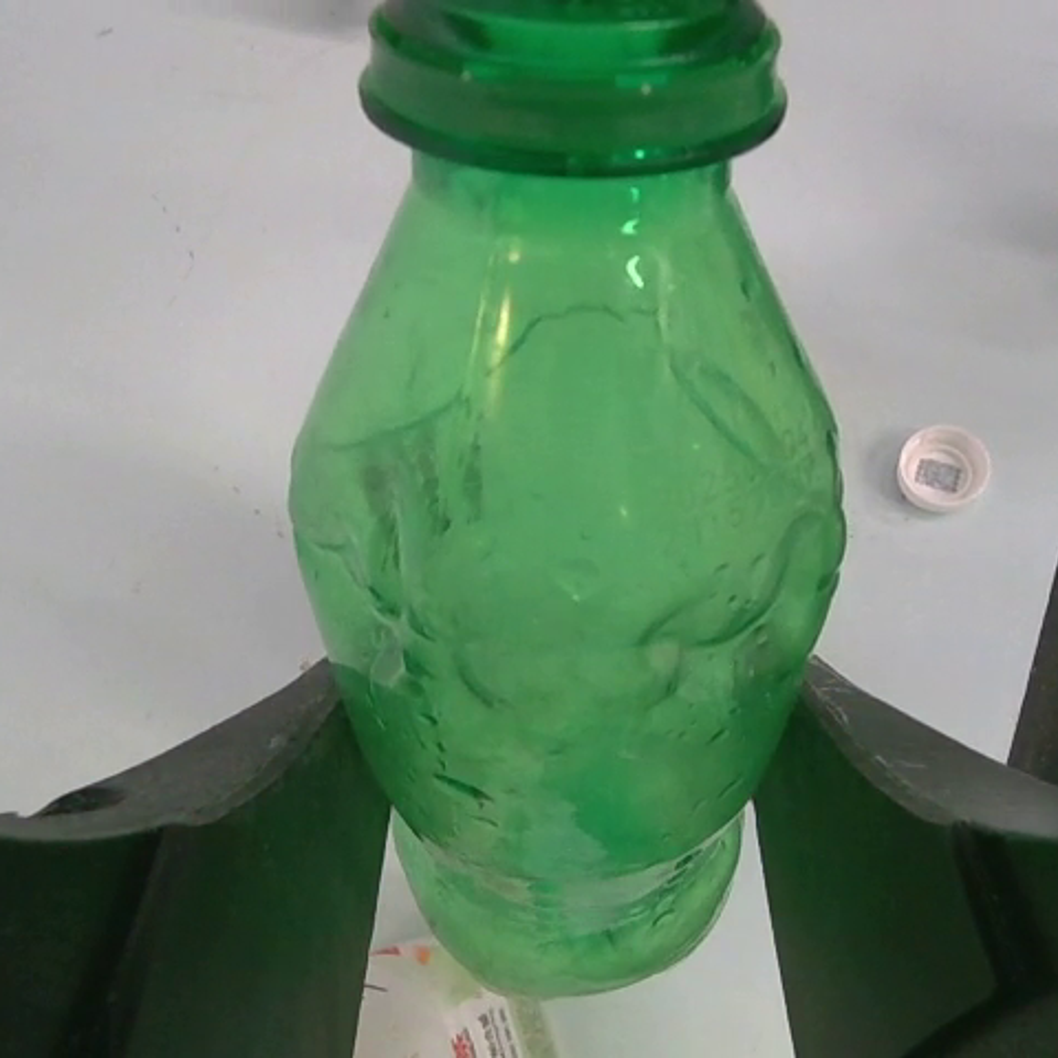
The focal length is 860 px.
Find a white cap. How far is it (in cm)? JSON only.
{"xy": [944, 461], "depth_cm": 31.5}
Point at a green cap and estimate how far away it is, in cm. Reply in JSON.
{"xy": [532, 87], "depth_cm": 6.8}
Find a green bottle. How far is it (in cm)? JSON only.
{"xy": [567, 516], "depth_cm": 7.8}
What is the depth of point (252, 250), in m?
0.402
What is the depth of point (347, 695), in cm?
10.9
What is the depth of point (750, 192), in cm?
36.6
